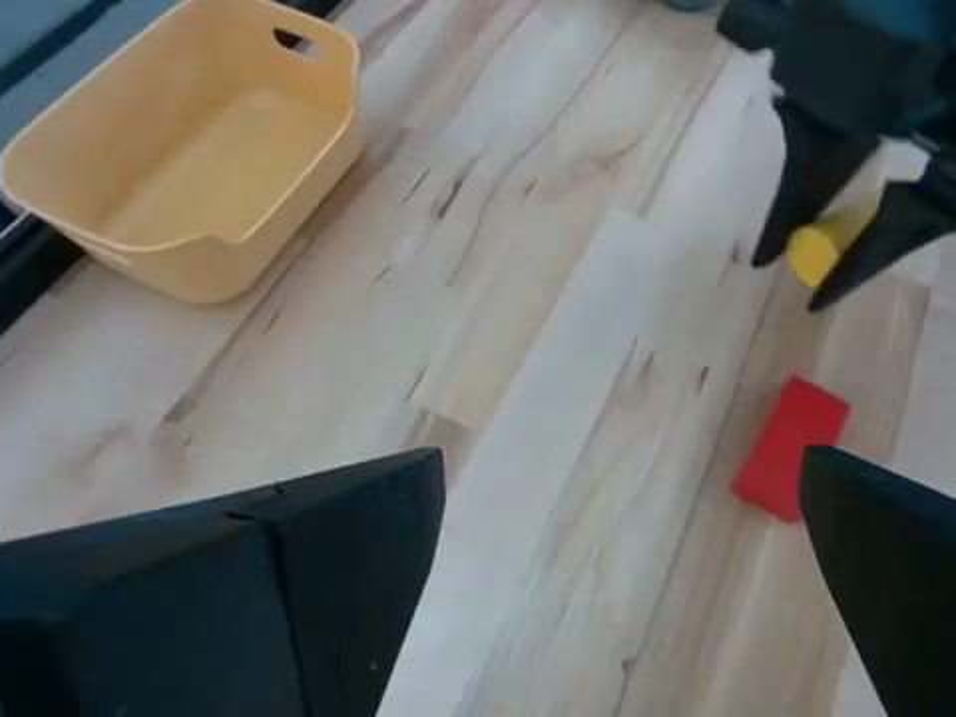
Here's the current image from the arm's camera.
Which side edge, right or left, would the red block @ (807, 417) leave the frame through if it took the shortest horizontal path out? Right.
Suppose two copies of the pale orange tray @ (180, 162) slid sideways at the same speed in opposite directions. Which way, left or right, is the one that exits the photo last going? Right.
